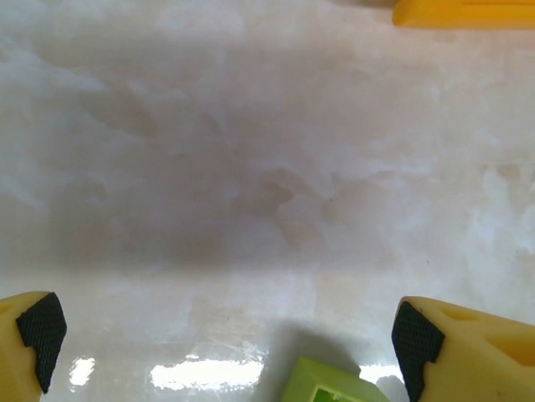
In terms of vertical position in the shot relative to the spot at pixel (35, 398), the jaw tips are further up.
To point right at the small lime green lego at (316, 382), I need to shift 2.9 cm to the right and 4.0 cm down.
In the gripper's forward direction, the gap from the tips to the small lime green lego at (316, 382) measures 0.9 cm.
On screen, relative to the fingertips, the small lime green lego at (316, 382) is lower.
